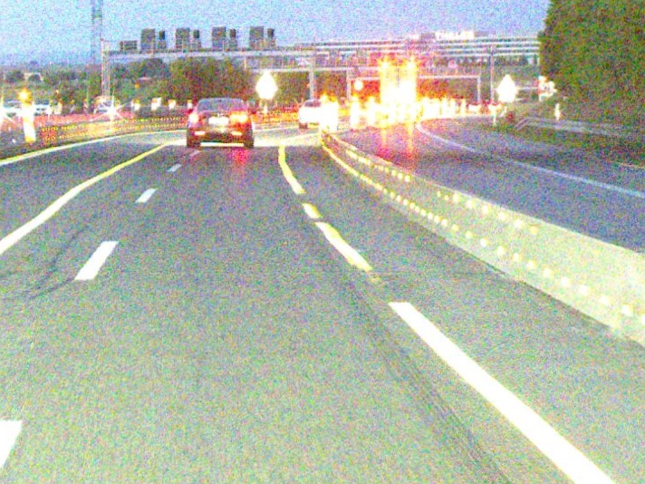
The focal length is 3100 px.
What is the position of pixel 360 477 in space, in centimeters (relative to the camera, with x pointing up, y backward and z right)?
(-95, -1272, 15)

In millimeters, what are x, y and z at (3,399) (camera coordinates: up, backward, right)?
(-789, -15651, -1613)

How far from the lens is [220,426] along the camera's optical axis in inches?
579

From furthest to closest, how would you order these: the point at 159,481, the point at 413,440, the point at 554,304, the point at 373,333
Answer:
1. the point at 554,304
2. the point at 373,333
3. the point at 413,440
4. the point at 159,481

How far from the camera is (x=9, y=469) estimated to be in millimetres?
12871

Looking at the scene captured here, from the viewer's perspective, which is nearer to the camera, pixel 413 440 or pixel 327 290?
pixel 413 440

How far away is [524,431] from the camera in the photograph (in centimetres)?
1440

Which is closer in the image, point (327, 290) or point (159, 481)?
point (159, 481)

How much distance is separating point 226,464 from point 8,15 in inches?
1082

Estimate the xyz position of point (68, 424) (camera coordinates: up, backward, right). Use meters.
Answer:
(-0.85, -14.57, -1.19)

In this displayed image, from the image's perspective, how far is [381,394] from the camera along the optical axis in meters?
16.1

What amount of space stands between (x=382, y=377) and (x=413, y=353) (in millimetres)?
1656

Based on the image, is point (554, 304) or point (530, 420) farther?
point (554, 304)

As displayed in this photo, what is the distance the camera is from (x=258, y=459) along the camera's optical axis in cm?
1338

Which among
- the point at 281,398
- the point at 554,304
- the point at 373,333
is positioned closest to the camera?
the point at 281,398

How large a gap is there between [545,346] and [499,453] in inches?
226

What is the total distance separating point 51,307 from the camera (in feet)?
73.7

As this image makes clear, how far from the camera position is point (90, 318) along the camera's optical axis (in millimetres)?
21399

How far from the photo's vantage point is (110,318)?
2143cm

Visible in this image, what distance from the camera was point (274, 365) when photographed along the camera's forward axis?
58.3 feet

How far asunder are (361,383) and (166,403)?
1.58 m

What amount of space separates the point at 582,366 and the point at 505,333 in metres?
2.51

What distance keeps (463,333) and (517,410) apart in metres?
4.94
